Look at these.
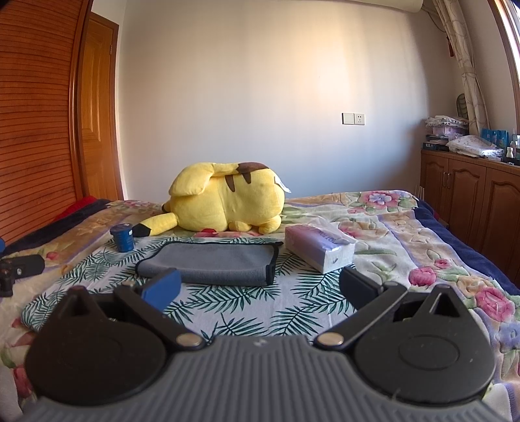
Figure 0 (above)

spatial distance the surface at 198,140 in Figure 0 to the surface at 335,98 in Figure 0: 1.04 m
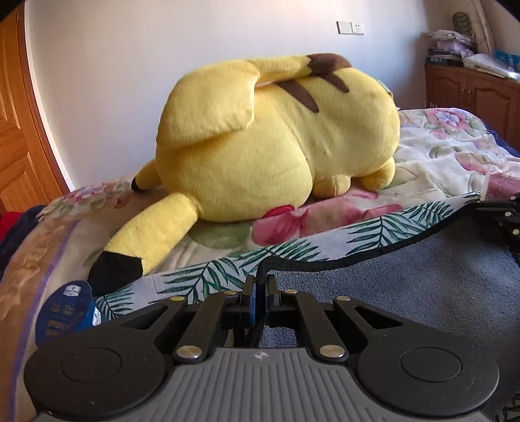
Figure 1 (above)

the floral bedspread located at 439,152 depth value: 0.42 m
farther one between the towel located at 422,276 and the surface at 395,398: The towel located at 422,276
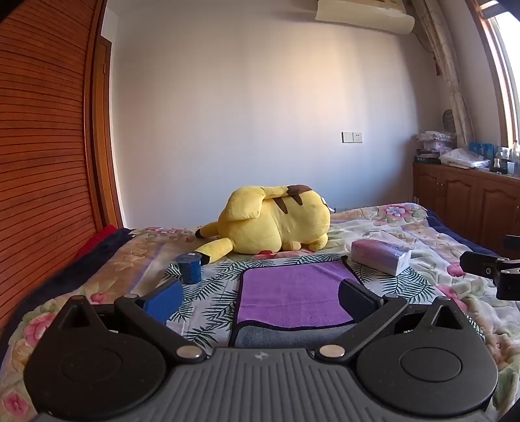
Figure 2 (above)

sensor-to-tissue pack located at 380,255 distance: 0.55 m
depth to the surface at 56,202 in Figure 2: 0.57 m
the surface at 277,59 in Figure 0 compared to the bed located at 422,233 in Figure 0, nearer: The bed located at 422,233 in Figure 0
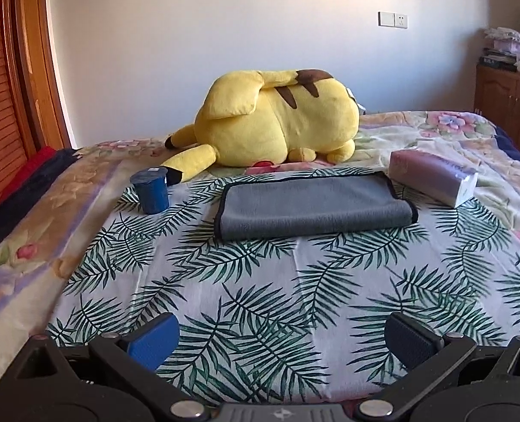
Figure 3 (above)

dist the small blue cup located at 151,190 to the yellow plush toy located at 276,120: 0.32 m
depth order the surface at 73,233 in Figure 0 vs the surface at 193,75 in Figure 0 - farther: The surface at 193,75 in Figure 0
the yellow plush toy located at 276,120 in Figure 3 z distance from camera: 0.68 m
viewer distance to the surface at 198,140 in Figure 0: 1.70 m
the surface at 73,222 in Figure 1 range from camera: 0.38 m
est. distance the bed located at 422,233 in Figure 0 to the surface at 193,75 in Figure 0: 1.75 m
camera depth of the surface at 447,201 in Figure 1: 0.25 m
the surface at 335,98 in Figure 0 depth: 1.51 m
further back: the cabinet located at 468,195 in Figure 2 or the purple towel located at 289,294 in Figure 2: The cabinet
